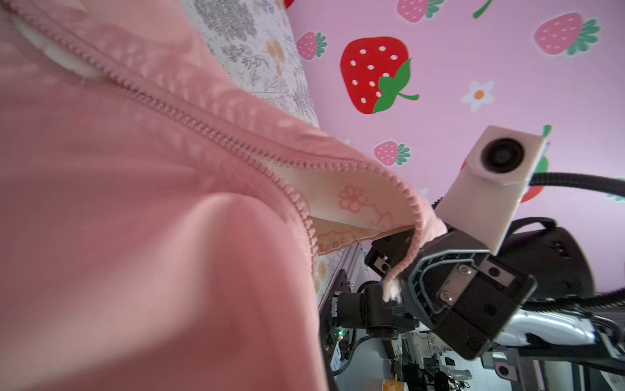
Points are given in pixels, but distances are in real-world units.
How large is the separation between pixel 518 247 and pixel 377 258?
13.1 centimetres

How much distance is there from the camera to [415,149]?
1.925ft

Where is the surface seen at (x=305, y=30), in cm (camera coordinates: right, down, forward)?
(0.5, -46.0, 61.6)

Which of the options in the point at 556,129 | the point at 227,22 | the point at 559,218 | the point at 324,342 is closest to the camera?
the point at 324,342

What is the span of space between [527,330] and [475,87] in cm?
46.4

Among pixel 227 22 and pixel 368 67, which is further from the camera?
pixel 368 67

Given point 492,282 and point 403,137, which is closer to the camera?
point 492,282

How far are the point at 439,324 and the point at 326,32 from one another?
68.0cm

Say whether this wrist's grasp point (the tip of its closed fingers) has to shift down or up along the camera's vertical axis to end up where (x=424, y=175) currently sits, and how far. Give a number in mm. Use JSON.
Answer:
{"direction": "up", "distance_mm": 128}

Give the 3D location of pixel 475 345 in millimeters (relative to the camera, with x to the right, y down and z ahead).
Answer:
(113, 86, 143)

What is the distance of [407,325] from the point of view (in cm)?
36.7

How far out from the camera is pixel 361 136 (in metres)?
0.634

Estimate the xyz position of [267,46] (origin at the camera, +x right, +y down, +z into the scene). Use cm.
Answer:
(-7.2, -29.6, 43.7)

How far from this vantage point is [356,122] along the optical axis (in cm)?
63.0

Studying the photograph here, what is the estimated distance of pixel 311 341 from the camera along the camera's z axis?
78mm

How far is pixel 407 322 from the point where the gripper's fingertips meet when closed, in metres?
0.352

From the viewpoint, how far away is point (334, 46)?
597 millimetres

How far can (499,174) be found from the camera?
5.80 inches

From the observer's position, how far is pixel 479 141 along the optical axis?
0.503ft

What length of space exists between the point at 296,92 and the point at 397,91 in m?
0.265

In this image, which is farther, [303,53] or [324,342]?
[303,53]

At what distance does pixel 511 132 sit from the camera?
0.457ft

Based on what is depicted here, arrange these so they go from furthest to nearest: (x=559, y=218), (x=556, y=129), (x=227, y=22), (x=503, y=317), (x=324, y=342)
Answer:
(x=559, y=218), (x=556, y=129), (x=227, y=22), (x=503, y=317), (x=324, y=342)

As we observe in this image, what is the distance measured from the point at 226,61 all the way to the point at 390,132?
0.449 m

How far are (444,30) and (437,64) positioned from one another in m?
0.061

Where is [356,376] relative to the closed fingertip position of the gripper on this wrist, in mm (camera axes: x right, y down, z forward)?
(122, 314, 404)

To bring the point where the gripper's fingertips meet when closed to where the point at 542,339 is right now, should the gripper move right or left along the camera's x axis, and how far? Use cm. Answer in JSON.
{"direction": "right", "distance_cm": 36.6}
